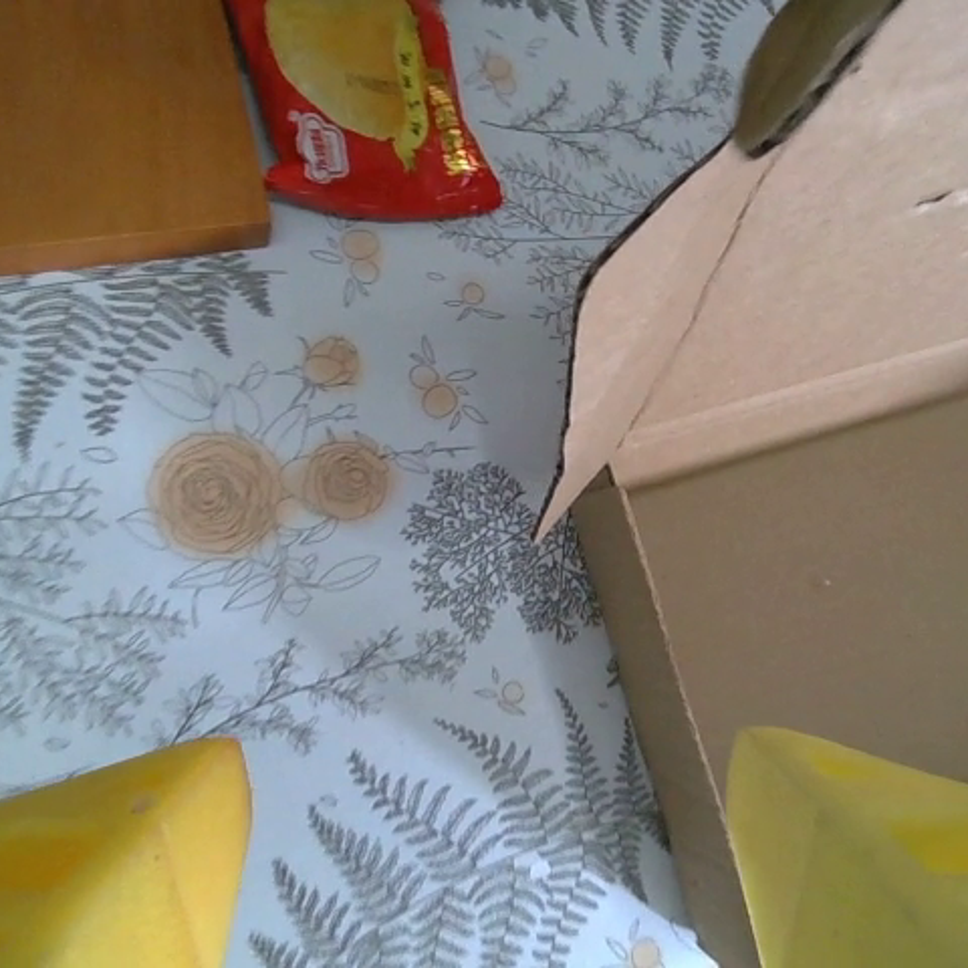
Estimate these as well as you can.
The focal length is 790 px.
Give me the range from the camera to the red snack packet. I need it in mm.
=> 257mm
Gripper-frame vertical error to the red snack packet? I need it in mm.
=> Up: 81mm
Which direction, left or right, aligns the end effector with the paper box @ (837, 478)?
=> Right
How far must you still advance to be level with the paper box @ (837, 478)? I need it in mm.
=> 206mm
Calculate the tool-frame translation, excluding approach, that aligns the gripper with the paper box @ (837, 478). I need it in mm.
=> Right: 139mm; down: 59mm
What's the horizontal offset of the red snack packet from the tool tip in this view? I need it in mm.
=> Left: 42mm
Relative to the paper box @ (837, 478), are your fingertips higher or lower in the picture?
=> Lower
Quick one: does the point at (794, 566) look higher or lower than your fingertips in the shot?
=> Higher
